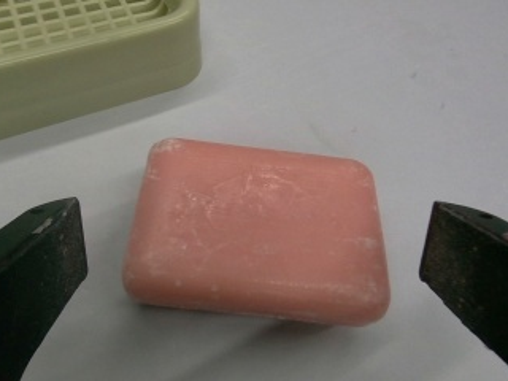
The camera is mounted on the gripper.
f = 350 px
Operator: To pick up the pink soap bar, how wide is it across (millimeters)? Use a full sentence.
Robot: Measured across, the pink soap bar comes to 50 mm.
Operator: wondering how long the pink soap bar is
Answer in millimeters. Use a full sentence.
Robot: From one end to the other, the pink soap bar is roughly 72 mm.
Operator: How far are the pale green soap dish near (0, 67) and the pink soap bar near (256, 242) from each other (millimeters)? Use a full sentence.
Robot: Between the pale green soap dish near (0, 67) and the pink soap bar near (256, 242), the distance is 107 mm.
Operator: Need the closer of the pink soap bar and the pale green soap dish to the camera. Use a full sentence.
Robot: Of the pink soap bar and the pale green soap dish, the one in front from the camera's view is the pink soap bar.
